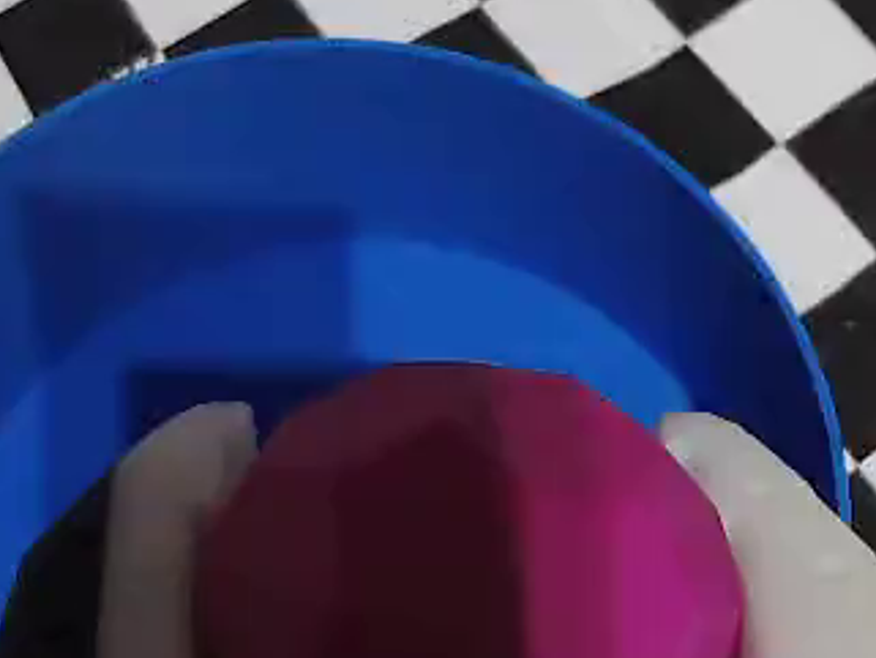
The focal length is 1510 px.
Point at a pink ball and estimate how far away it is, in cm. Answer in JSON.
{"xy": [473, 591], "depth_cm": 8.5}
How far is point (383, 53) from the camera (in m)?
0.161
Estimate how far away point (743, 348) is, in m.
0.157
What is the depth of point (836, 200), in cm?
19.5
